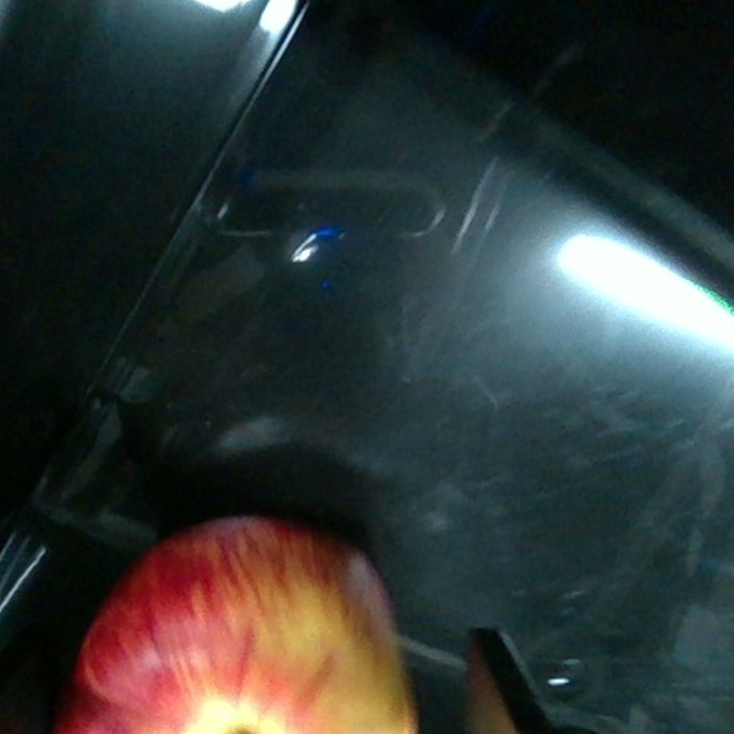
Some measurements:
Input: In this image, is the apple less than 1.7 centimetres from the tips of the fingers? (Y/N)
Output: N
